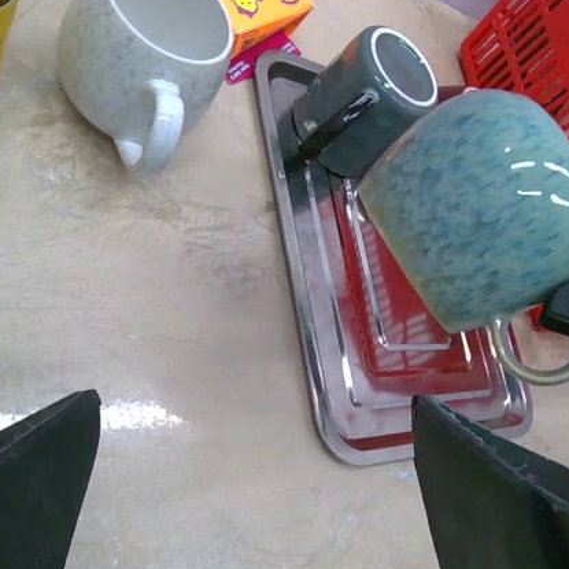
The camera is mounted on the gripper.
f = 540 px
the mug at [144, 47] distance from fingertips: 8.5 in
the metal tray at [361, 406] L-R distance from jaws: 2.6 in to the right
